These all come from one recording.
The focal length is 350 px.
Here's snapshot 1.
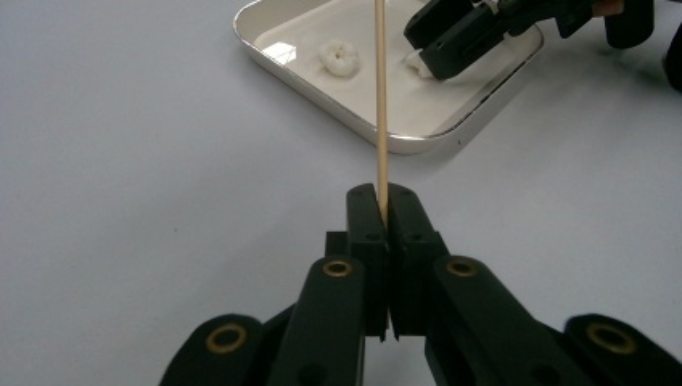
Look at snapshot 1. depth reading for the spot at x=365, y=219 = 8.6 cm
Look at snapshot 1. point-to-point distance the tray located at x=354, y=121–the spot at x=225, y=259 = 8.6 cm
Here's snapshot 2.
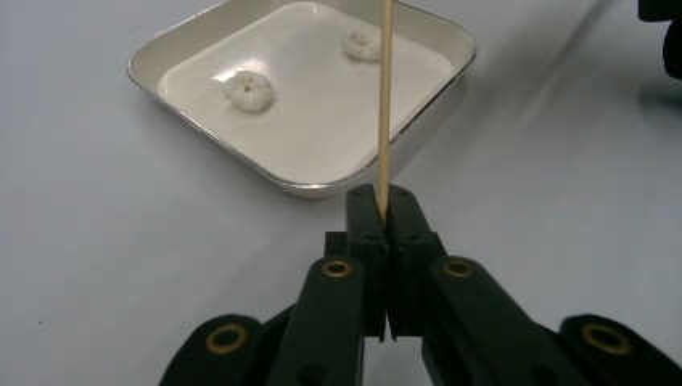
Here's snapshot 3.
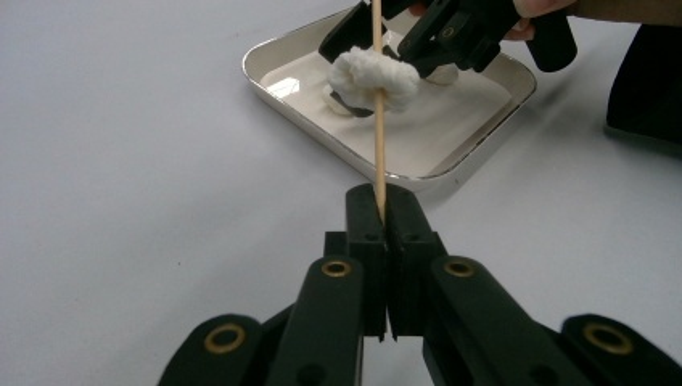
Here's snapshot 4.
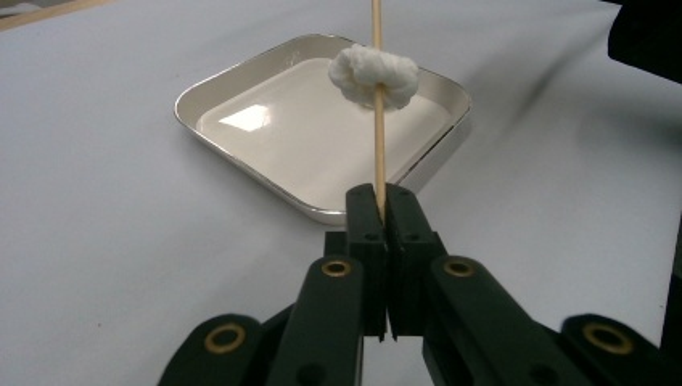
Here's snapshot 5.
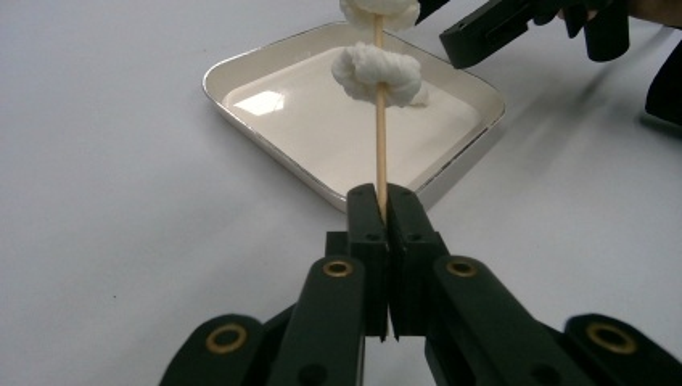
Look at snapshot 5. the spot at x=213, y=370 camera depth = 5.0 cm
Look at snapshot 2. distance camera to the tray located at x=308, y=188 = 13.7 cm
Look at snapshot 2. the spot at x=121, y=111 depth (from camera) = 18.7 cm
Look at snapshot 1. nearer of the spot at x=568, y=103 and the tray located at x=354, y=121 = the tray located at x=354, y=121
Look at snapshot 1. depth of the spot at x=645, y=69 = 22.9 cm
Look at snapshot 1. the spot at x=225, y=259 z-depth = 14.1 cm
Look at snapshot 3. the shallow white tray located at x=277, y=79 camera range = 23.4 cm
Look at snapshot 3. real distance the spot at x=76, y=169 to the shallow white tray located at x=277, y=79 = 12.6 cm
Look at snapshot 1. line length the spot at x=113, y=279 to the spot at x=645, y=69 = 32.5 cm
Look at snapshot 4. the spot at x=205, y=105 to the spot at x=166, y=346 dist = 15.5 cm
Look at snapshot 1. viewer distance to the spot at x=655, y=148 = 18.8 cm
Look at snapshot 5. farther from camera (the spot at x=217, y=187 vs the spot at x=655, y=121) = the spot at x=655, y=121
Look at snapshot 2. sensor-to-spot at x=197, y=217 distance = 14.9 cm
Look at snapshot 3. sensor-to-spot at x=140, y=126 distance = 20.1 cm
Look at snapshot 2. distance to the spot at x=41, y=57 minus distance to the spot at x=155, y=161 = 4.7 cm
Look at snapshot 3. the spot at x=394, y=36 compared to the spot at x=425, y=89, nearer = the spot at x=425, y=89
